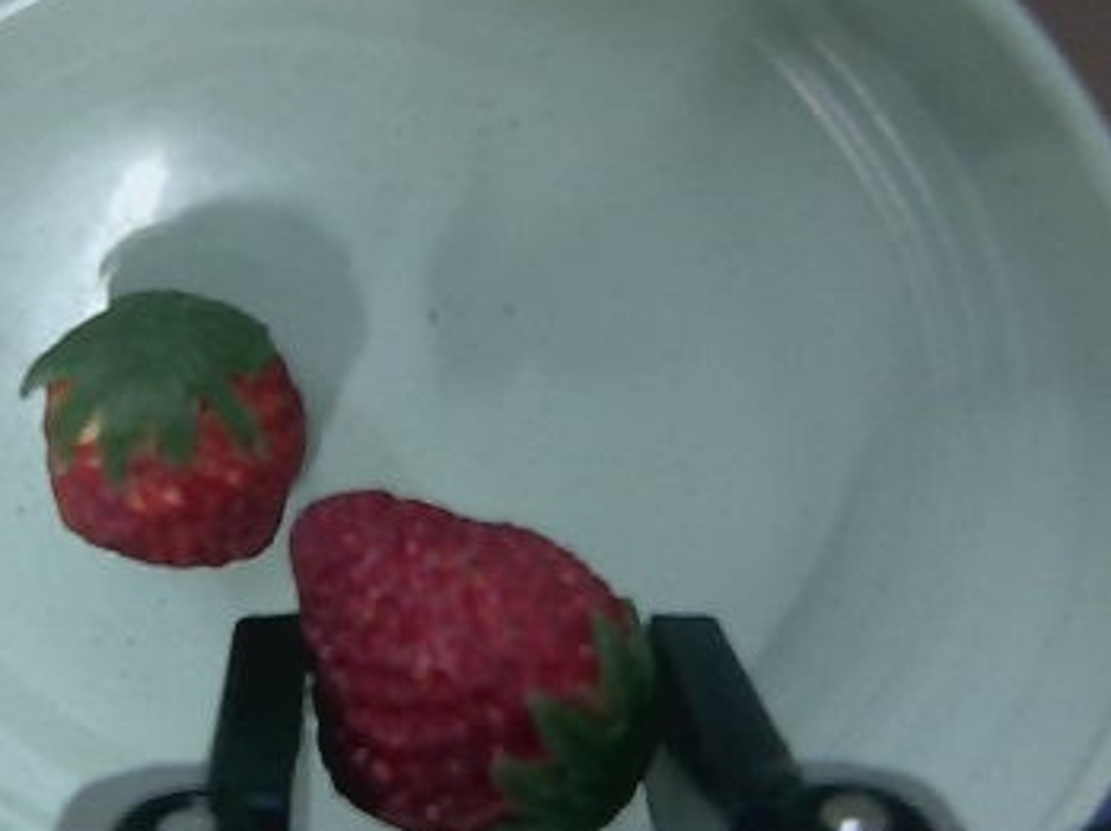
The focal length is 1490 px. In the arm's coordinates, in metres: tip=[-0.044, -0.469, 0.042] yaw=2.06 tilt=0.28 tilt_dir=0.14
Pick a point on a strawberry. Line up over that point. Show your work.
Strawberry: pixel (482, 663)
Going straight down, the gripper lands at: (483, 701)
Offset right in the image ≈ 0.000 m
Offset up in the image ≈ 0.017 m
Image right, in the arm's axes = (cos(yaw), sin(yaw)) = (cos(2.06), sin(2.06)) = (-0.470, 0.883)
Image up, in the arm's axes = (-sin(yaw), cos(yaw)) = (-0.883, -0.470)
Move = offset right · image right + offset up · image up = 0.000 · (-0.470, 0.883) + 0.017 · (-0.883, -0.470) = (-0.015, -0.008) m
Goal = tip + move = (-0.044, -0.469) + (-0.015, -0.008) = (-0.059, -0.477) m
Distance to move = √((-0.015)² + (-0.008)²) = 0.017 m
Lined up before the move (within 0.02 m)? 0.017 < 0.02, so yes
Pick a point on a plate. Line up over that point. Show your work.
Plate: pixel (673, 218)
Going straight down, the gripper lands at: (483, 701)
Offset right in the image ≈ 0.019 m
Offset up in the image ≈ 0.042 m
Image right, in the arm's axes = (cos(yaw), sin(yaw)) = (cos(2.06), sin(2.06)) = (-0.470, 0.883)
Image up, in the arm's axes = (-sin(yaw), cos(yaw)) = (-0.883, -0.470)
Move = offset right · image right + offset up · image up = 0.019 · (-0.470, 0.883) + 0.042 · (-0.883, -0.470) = (-0.046, -0.003) m
Goal = tip + move = (-0.044, -0.469) + (-0.046, -0.003) = (-0.090, -0.472) m
Distance to move = √((-0.046)² + (-0.003)²) = 0.046 m
Lined up before the move (within 0.02 m)? 0.046 ≥ 0.02, so no
